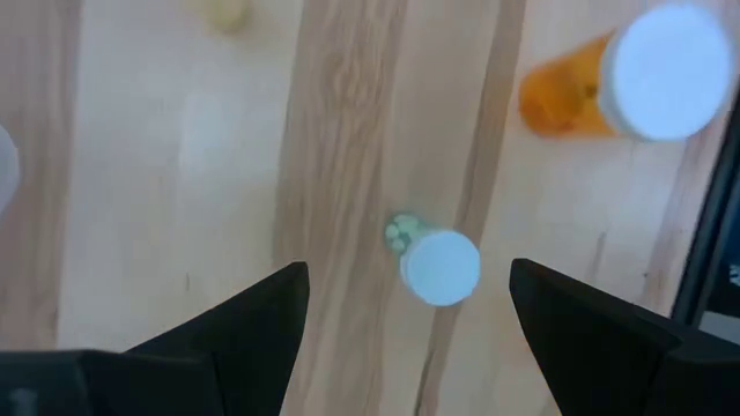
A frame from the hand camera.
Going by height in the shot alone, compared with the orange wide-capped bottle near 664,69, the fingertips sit lower.
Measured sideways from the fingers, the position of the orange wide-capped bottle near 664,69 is 8.1 centimetres right.
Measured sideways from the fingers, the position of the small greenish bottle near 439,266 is 1.2 centimetres right.
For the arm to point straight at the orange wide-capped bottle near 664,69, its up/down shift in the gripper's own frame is 5.8 centimetres up.
